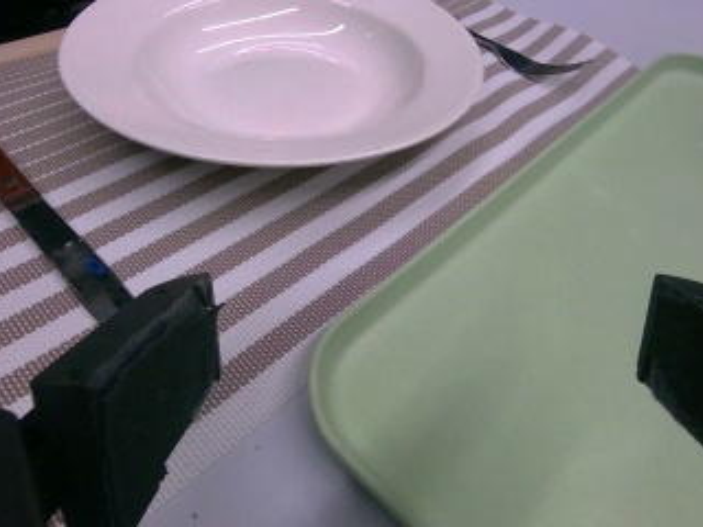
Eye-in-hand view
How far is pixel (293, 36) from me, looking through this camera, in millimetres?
305
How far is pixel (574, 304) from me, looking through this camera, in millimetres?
194
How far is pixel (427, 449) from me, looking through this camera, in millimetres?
155
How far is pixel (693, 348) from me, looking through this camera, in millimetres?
76
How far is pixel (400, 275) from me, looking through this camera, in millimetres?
189
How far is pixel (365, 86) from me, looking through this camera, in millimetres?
281
